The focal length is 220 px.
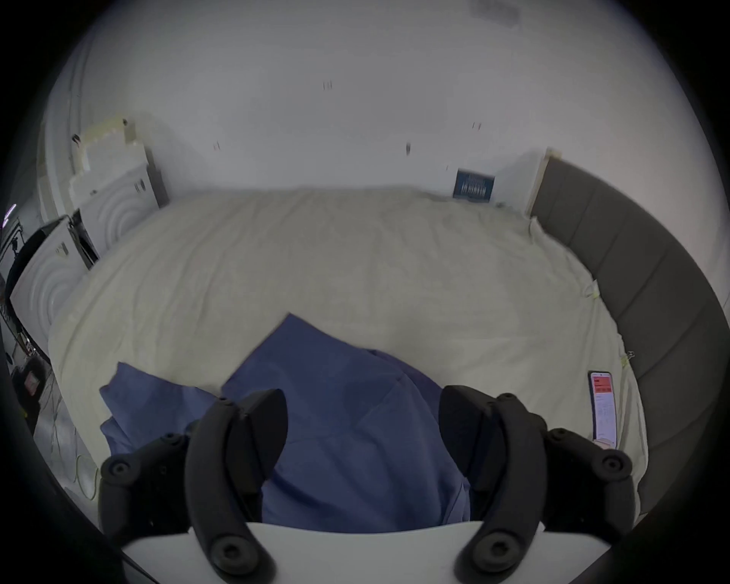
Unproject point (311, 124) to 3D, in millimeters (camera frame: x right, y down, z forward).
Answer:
(-231, -714, 720)

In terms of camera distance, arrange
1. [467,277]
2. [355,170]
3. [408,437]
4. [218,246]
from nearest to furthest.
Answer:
[408,437], [467,277], [218,246], [355,170]

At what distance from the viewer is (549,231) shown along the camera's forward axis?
0.585 meters

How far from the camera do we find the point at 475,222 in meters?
0.586

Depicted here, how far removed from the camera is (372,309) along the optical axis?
351 mm

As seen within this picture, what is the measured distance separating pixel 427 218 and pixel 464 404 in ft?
1.899

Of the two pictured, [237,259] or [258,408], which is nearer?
[258,408]

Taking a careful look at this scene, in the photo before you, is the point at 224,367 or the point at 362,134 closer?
the point at 224,367

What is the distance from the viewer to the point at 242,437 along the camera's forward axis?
61mm

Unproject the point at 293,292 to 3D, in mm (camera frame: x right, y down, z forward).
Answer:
(-130, 0, 377)

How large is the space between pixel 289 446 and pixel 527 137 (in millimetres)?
1186

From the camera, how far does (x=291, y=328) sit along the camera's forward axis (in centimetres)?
31.8

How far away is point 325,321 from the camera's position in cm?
33.4

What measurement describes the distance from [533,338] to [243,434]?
0.412 metres

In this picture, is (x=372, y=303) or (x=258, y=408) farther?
(x=372, y=303)

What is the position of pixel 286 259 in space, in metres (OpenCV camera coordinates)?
(-0.170, -0.071, 0.442)

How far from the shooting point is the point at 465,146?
0.692m

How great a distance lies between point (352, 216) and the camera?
1.924 ft

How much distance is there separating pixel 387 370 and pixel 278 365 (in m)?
0.151

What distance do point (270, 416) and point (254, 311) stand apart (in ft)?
0.973

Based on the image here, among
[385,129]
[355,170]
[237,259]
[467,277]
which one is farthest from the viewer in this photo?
[355,170]

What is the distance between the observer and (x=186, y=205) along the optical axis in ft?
2.450

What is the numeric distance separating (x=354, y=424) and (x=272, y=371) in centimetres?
13.3
